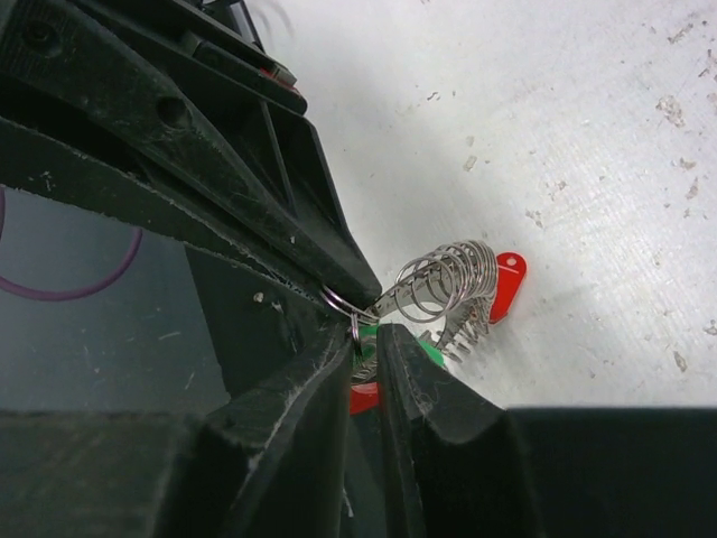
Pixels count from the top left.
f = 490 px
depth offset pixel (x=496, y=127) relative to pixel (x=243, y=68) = 16 cm
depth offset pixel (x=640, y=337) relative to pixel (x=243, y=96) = 10 cm
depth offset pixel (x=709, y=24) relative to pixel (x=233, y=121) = 11 cm
